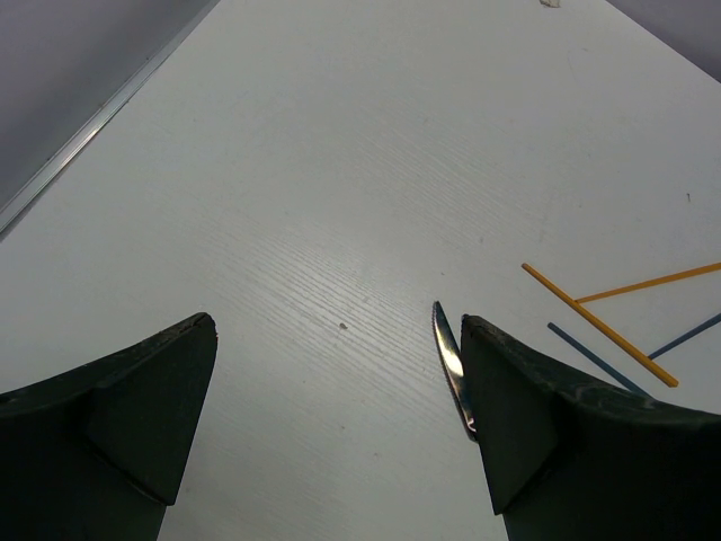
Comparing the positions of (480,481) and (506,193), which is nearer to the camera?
(480,481)

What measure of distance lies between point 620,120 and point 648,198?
0.092 meters

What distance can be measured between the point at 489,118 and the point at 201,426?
382mm

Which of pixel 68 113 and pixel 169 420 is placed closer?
pixel 169 420

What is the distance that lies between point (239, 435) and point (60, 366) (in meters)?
0.138

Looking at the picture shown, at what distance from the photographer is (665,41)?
1.715 feet

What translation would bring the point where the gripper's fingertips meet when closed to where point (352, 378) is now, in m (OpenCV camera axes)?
(0.005, 0.066, 0.206)

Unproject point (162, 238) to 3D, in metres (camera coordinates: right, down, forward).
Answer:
(-0.150, -0.029, 0.349)

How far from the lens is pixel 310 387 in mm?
347

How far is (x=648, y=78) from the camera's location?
19.58 inches

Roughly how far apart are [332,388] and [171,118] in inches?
10.31

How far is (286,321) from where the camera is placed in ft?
1.163

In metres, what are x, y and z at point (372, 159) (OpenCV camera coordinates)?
(0.019, -0.105, 0.402)

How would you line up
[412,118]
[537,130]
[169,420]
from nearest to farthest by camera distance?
[169,420]
[412,118]
[537,130]

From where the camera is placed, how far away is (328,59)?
0.416m

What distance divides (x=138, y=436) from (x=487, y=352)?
0.288 ft

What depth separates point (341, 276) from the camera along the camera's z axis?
1.220 feet

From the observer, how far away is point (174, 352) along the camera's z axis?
4.54 inches

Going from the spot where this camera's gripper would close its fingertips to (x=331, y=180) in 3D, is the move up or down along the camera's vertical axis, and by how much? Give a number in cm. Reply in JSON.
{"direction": "up", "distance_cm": 9.9}

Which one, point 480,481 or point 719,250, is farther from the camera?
point 719,250

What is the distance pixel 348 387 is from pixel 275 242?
0.432 feet

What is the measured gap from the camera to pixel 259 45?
405mm

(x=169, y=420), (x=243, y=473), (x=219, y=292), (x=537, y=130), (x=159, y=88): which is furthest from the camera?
(x=537, y=130)

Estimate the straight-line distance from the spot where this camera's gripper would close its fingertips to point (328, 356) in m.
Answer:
0.212

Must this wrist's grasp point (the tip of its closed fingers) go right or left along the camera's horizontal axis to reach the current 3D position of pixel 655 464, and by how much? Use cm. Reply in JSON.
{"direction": "right", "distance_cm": 4.2}

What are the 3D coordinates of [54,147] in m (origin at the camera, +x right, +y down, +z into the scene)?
(-0.246, -0.106, 0.362)

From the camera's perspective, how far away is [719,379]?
1.411ft
